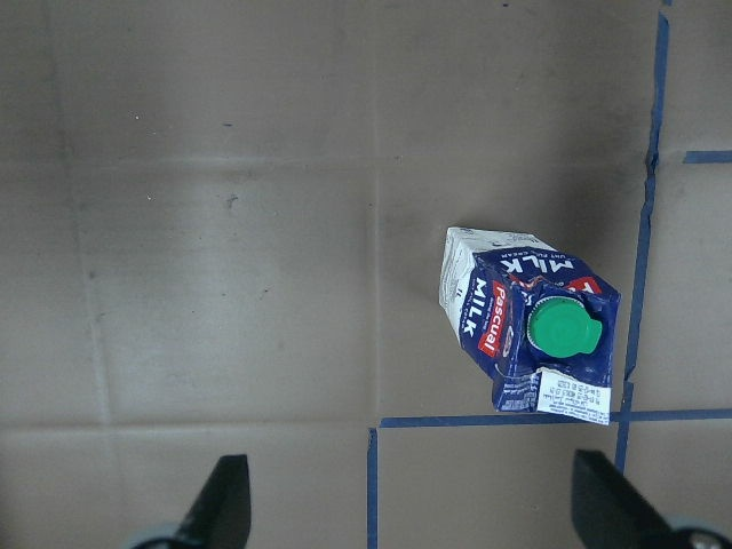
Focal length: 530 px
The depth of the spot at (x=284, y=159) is 43.2 centimetres.
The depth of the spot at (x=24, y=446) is 48.5 centimetres.
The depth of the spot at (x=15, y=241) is 44.2 centimetres.
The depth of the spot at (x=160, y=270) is 45.1 centimetres.
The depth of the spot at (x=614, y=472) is 13.0 centimetres.
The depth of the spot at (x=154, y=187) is 43.5 centimetres.
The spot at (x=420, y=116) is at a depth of 42.6 centimetres.
